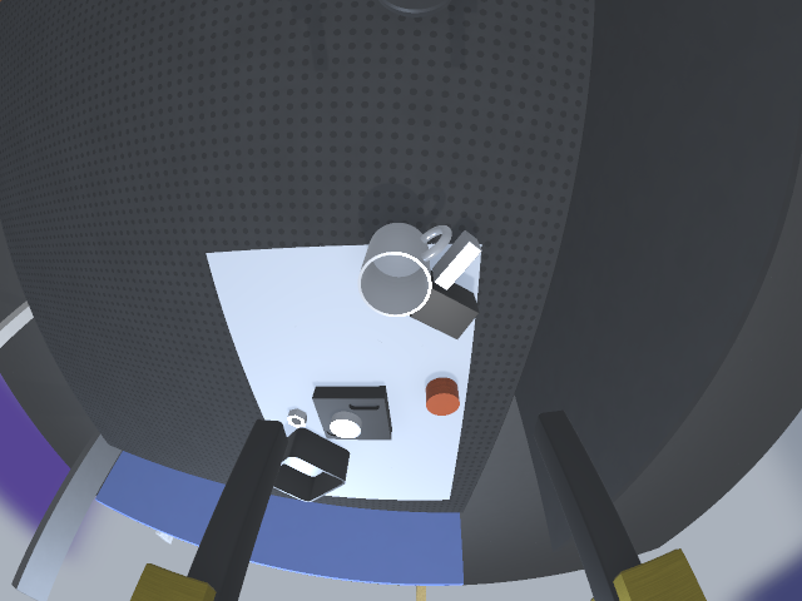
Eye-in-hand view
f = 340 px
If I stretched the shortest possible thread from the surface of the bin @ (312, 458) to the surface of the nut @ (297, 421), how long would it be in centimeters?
2.1

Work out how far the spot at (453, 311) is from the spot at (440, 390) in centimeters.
15.6

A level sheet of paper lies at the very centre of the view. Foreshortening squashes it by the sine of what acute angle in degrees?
59

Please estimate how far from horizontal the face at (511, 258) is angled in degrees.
0

